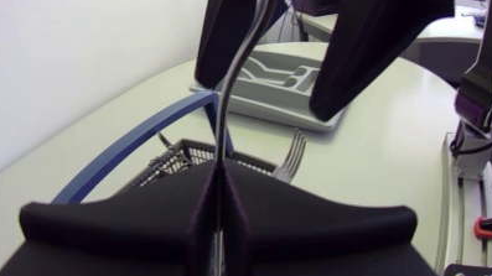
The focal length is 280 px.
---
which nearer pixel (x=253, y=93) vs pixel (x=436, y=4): pixel (x=436, y=4)
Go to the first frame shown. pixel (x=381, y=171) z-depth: 440 mm
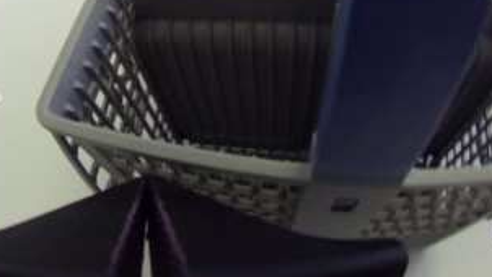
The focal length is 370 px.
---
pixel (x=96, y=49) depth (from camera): 121 mm
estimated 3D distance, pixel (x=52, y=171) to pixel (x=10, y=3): 200 mm
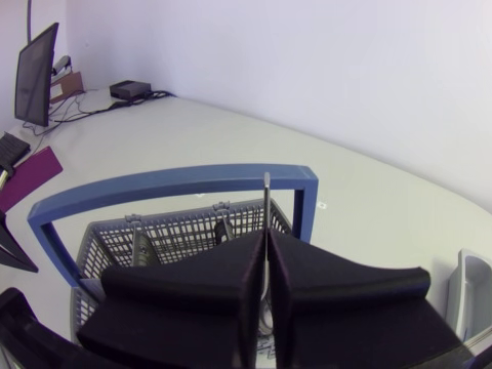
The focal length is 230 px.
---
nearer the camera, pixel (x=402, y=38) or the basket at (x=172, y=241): the basket at (x=172, y=241)
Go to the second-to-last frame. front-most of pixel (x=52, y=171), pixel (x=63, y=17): pixel (x=52, y=171)
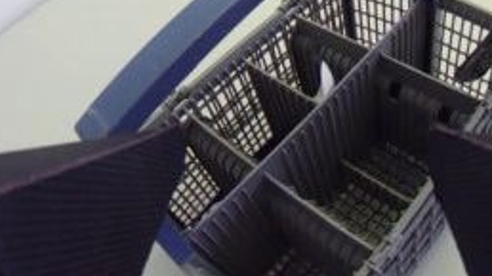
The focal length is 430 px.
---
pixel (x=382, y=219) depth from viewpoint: 269 mm
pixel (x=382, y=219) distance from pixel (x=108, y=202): 226 mm
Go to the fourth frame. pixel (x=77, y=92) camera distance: 470 mm
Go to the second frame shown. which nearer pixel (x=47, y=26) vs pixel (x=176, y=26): pixel (x=176, y=26)
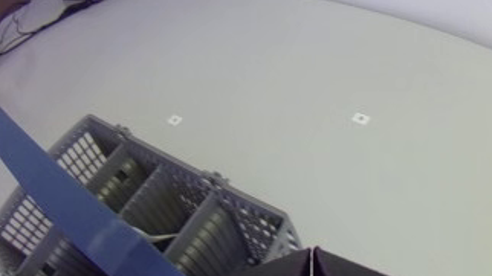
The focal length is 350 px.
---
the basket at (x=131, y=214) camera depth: 246 mm
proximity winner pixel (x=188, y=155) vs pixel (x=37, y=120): pixel (x=188, y=155)
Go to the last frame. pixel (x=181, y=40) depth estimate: 599 mm
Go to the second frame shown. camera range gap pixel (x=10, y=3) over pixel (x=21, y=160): 76 mm
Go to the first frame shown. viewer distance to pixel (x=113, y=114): 729 mm
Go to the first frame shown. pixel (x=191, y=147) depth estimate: 380 mm
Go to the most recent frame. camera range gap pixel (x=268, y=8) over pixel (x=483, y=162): 307 mm
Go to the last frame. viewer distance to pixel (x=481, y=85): 393 mm
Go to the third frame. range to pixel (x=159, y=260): 263 mm
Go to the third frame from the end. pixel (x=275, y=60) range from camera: 607 mm
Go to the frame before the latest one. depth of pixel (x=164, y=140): 99 mm
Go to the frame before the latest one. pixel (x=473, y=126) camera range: 195 mm
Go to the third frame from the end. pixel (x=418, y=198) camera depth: 436 mm
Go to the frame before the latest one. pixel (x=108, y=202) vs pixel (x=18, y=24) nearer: pixel (x=108, y=202)
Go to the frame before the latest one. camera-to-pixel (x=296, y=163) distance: 236 mm
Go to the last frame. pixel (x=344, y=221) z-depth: 308 mm
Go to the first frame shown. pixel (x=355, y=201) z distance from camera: 402 mm
